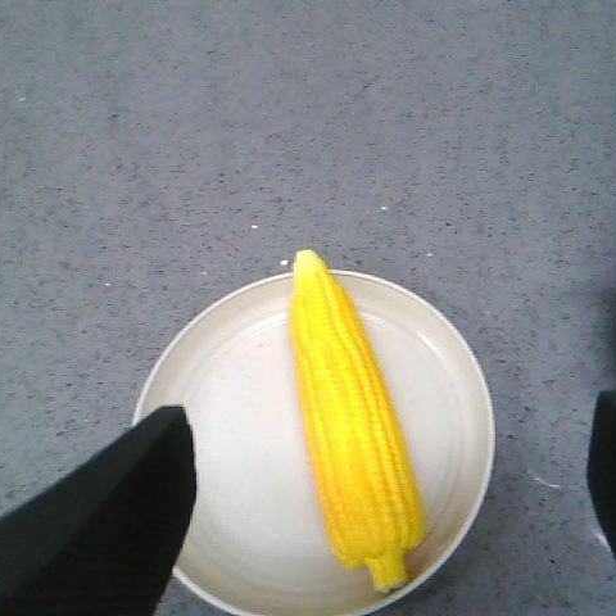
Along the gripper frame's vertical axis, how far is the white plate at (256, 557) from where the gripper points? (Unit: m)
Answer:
down by 0.18 meters
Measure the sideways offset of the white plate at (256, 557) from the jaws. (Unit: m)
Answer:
left by 0.07 meters
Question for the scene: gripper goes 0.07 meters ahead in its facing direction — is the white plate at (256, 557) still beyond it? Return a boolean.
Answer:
true
